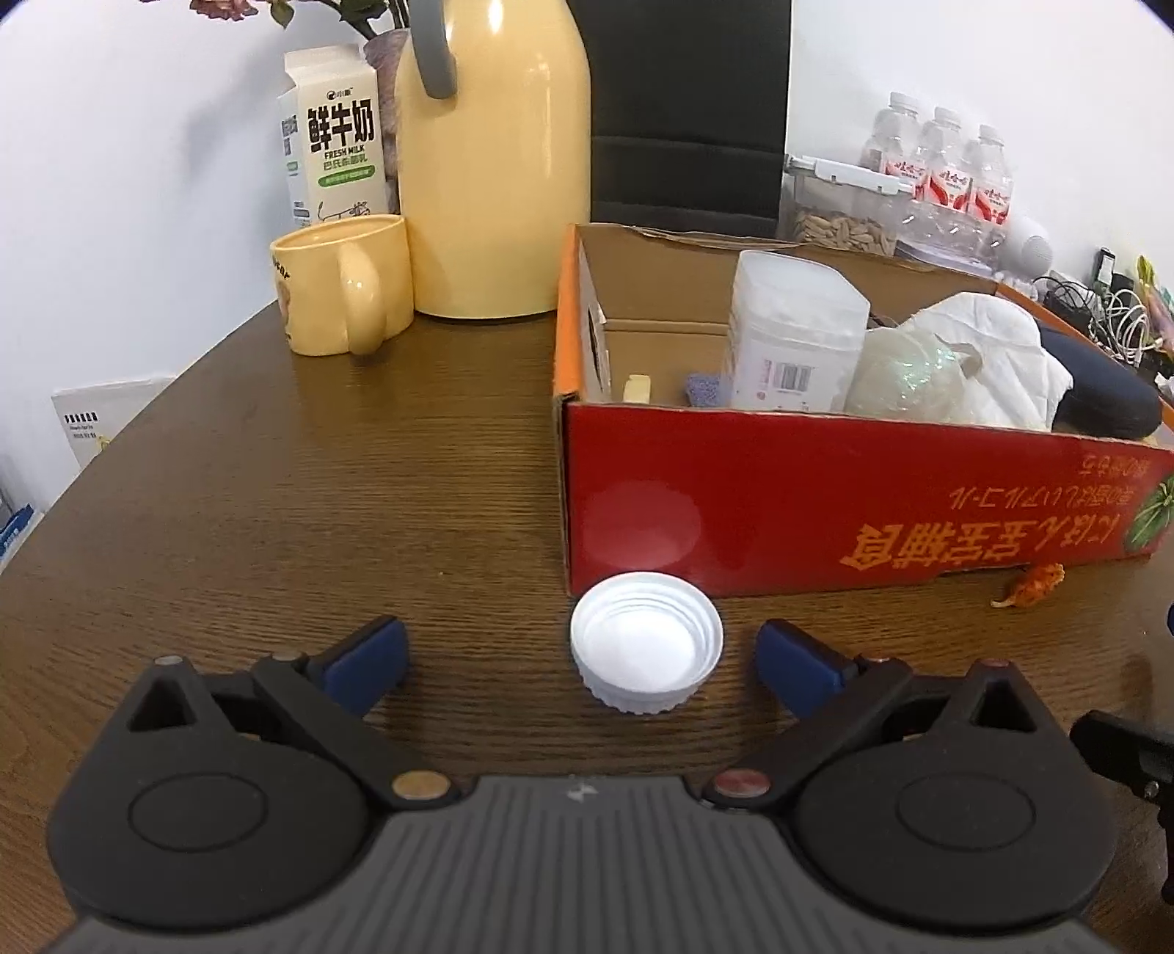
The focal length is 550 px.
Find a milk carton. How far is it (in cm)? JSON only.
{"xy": [332, 137], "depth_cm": 34.1}
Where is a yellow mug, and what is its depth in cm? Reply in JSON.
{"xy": [344, 276], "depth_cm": 26.6}
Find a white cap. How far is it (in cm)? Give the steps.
Location: (646, 634)
Opposite edges: (571, 643), (722, 643)
Span in pixels = 722 - 571 = 151 px
Real span ≈ 4.0 cm
Distance = focal length × real span / span in pixels = 550 × 4.0 / 151 = 14.6 cm
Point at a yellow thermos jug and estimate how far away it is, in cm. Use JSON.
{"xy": [491, 81], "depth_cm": 26.0}
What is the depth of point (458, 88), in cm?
25.8
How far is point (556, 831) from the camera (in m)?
0.051
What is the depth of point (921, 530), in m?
0.150
